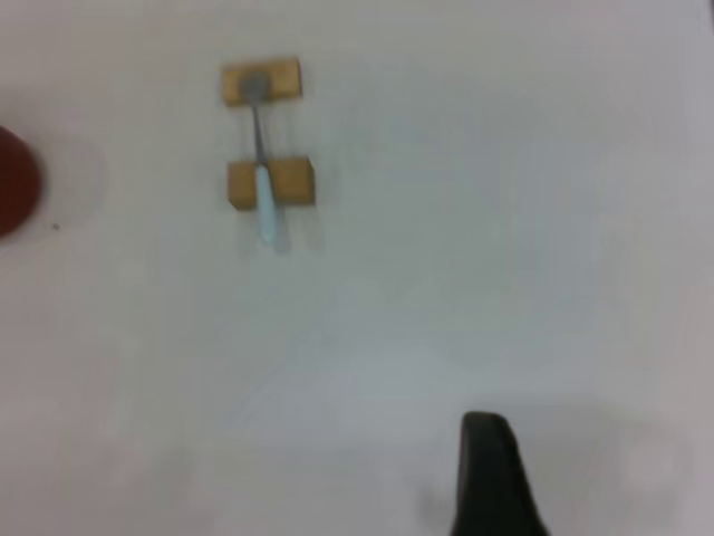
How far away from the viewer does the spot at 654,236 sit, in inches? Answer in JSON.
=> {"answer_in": 18.8}
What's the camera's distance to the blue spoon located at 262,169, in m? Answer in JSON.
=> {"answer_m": 0.478}
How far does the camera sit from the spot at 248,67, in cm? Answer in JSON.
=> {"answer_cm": 52.5}
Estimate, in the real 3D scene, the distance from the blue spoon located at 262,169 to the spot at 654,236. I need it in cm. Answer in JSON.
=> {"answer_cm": 27.8}
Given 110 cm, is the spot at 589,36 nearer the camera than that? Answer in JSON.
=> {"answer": true}
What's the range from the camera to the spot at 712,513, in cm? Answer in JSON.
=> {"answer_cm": 43.5}
